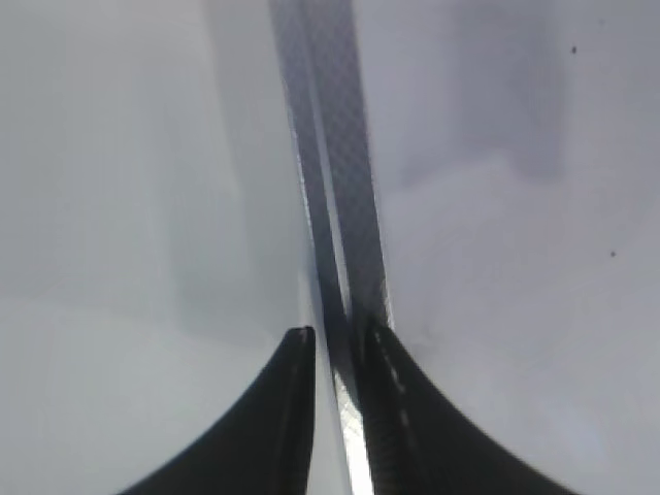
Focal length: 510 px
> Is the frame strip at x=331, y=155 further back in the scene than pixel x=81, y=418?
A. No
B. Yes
A. No
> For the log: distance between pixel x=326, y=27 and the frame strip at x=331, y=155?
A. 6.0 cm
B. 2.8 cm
B. 2.8 cm
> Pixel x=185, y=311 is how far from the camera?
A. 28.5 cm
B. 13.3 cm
B. 13.3 cm
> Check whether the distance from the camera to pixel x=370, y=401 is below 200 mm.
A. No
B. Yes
B. Yes
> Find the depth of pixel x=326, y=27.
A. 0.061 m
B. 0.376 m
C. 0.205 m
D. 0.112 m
D. 0.112 m
